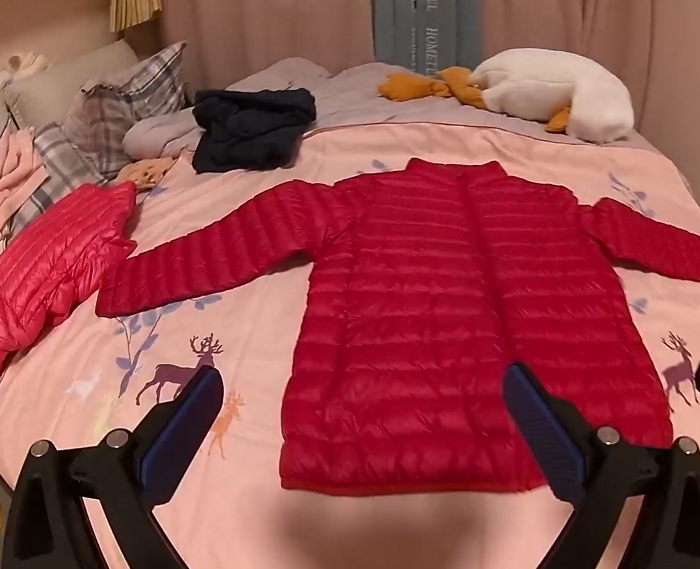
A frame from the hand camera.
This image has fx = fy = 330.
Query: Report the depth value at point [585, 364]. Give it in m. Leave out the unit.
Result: 0.279
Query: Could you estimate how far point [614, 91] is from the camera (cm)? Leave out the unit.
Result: 58.9
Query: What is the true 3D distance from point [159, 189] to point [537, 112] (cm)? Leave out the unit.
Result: 102.1
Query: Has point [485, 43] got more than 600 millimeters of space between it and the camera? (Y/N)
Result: Y
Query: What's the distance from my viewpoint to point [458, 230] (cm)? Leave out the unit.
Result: 47.4
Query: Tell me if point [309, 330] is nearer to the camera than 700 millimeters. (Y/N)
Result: Y
